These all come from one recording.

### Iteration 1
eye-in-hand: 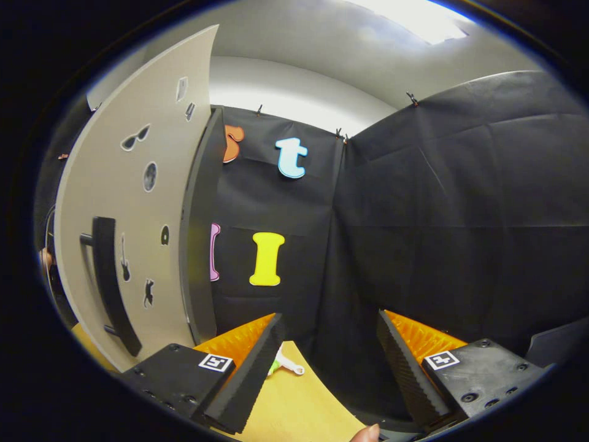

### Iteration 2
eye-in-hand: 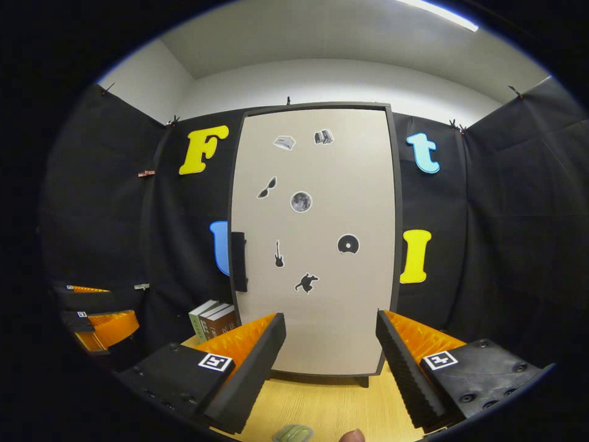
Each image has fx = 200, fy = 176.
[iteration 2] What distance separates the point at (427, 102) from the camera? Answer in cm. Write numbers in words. ninety-seven centimetres
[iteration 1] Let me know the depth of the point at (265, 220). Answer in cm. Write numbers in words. one hundred six centimetres
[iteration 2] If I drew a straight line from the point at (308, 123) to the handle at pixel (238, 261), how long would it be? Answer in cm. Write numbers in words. forty-one centimetres
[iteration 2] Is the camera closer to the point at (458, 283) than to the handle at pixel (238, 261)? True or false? false
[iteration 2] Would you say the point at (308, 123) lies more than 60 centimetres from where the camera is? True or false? false
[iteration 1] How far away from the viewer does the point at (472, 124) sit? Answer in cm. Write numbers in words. forty centimetres
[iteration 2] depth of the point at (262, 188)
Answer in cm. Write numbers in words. forty-five centimetres
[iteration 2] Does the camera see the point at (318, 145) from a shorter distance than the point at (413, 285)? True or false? true
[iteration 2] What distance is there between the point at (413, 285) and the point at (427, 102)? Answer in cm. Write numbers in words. one hundred forty-nine centimetres
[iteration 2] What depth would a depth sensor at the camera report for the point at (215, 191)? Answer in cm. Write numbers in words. ninety-three centimetres
